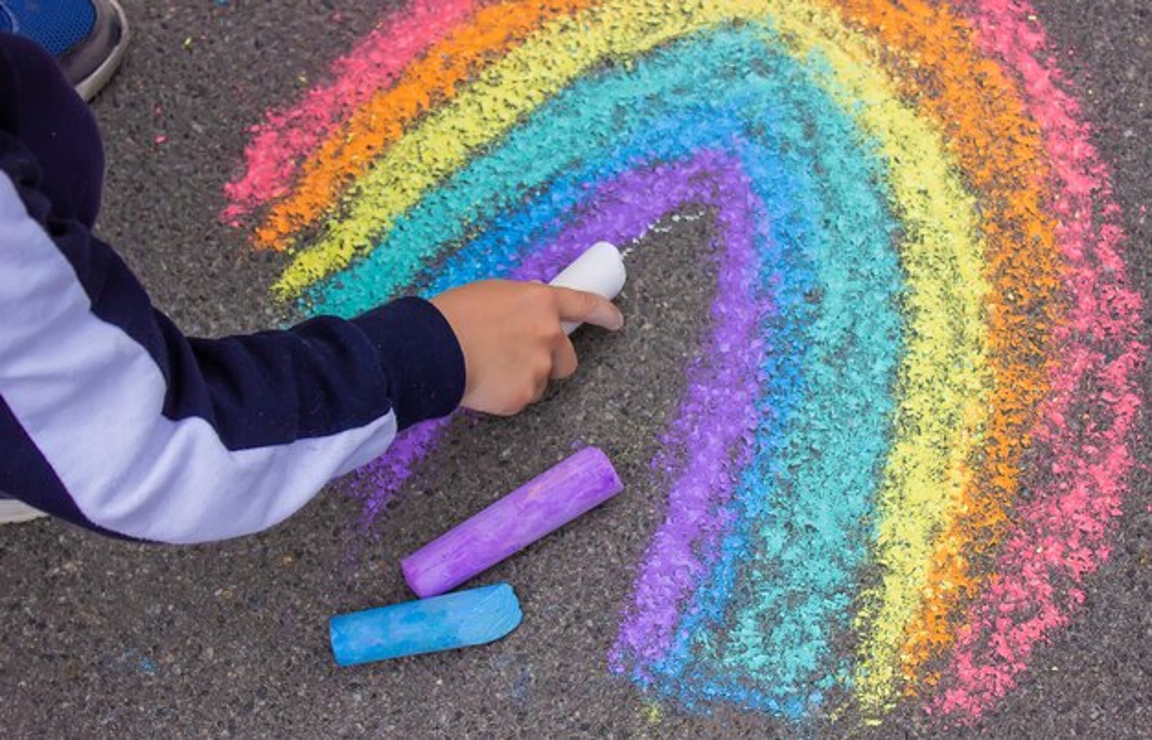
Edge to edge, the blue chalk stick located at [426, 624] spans two centimetres.
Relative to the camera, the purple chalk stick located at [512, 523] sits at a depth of seventy-six centimetres.
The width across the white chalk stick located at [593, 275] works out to two centimetres.
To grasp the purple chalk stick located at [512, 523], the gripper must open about two centimetres.
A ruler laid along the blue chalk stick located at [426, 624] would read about eight centimetres.
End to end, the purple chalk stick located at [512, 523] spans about ten centimetres.
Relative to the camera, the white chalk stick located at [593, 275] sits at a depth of seventy-six centimetres.
